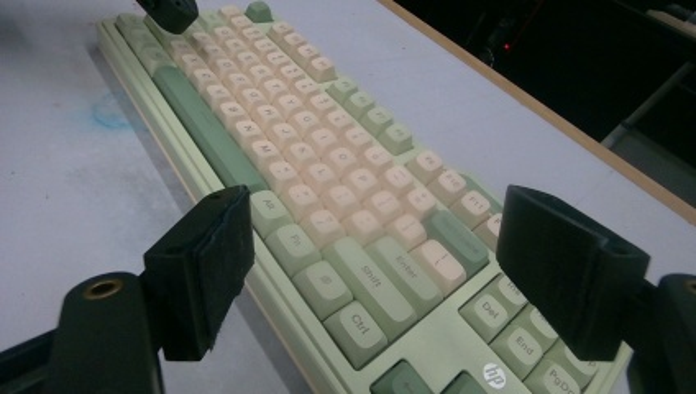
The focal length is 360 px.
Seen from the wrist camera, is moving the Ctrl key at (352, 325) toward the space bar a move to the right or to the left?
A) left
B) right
A)

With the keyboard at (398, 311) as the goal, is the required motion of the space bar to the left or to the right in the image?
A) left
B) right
B)

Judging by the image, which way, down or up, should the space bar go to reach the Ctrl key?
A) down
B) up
A)

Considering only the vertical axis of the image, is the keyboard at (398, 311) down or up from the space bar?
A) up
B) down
B)

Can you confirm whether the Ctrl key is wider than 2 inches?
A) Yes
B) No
B)

